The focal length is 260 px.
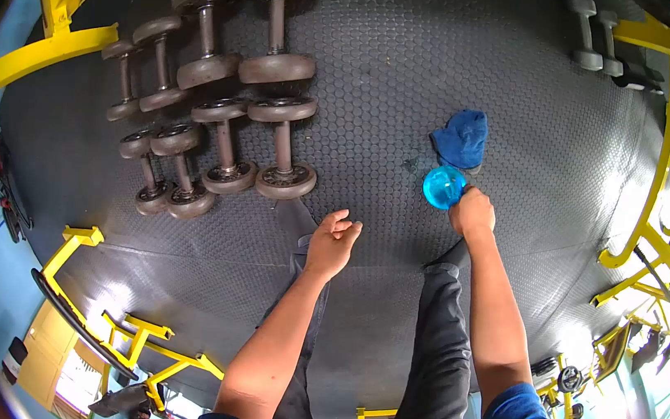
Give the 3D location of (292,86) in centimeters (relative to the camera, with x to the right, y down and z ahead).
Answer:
(-9.8, -27.0, 51.1)

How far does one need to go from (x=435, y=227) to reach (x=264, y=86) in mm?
592

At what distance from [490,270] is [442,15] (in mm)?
524

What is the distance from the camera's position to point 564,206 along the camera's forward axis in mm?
633

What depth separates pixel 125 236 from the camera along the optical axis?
848 millimetres

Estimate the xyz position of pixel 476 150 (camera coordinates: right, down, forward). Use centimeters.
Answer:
(33.2, -13.5, 51.8)

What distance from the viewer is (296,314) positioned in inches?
13.15

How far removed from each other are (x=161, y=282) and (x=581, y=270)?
2181mm

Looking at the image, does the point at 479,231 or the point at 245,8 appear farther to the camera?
the point at 245,8

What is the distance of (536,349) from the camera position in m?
1.47

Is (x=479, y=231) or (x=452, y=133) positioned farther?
(x=452, y=133)

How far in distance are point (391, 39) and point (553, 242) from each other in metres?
0.95

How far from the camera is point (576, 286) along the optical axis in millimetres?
928

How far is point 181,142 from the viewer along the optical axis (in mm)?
485

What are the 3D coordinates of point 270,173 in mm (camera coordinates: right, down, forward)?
(-145, -80, 555)

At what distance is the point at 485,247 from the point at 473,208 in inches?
2.70

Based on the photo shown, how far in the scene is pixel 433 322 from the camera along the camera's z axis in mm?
571

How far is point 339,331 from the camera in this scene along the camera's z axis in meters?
1.03

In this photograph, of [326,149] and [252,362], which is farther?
[326,149]

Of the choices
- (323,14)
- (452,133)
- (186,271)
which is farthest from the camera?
(186,271)

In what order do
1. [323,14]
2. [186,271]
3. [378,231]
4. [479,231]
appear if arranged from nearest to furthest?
1. [479,231]
2. [323,14]
3. [378,231]
4. [186,271]

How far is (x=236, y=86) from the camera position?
1.770 feet

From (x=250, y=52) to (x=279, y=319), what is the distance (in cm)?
53.8
